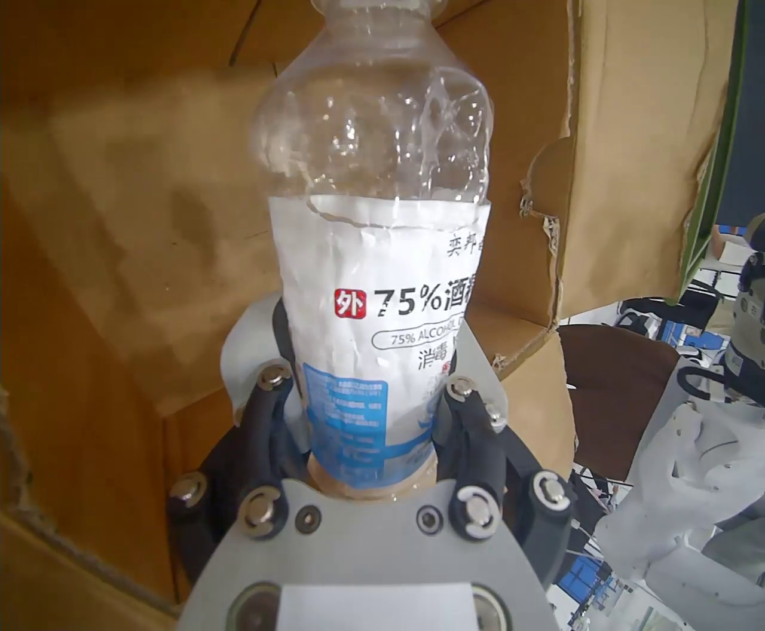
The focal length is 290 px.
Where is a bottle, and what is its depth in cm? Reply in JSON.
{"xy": [382, 250], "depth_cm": 6.5}
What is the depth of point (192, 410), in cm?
22.5
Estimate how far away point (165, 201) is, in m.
0.187
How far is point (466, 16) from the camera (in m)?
0.172
